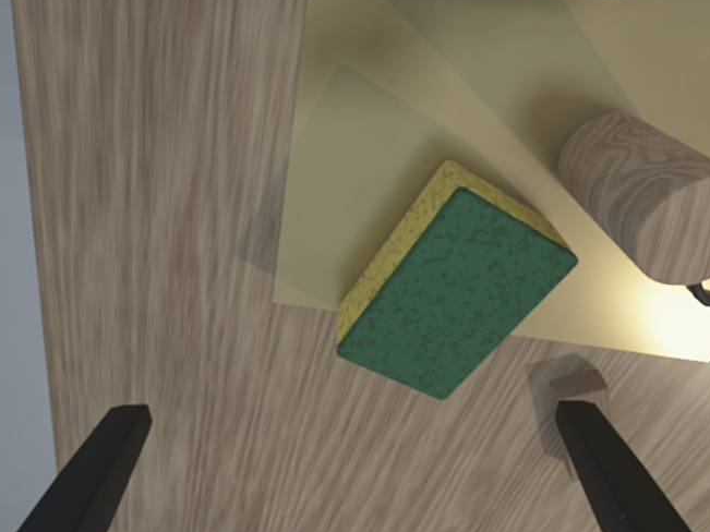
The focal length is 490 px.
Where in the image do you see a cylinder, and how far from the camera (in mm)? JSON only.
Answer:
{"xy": [660, 200], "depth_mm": 155}

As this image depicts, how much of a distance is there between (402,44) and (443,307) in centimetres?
11.4

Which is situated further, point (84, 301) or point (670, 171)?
point (84, 301)

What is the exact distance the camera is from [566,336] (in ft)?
0.92

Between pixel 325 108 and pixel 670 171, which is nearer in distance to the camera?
pixel 670 171

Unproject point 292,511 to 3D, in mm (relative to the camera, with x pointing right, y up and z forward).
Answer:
(-47, -185, 369)

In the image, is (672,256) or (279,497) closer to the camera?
(672,256)

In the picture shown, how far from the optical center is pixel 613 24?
193 millimetres

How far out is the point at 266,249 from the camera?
247mm

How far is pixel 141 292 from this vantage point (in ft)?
0.86

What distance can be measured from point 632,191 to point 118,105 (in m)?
0.20

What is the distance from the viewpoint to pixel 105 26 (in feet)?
0.63

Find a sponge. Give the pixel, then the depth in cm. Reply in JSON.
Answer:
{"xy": [450, 283], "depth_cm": 21.4}

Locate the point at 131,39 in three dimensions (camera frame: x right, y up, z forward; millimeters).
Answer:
(-89, 90, 195)

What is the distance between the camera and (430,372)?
243 millimetres

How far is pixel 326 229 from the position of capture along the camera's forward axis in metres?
0.24

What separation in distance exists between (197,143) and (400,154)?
0.09 meters

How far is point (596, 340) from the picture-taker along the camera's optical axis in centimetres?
28.2

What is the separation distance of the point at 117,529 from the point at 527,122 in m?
0.40
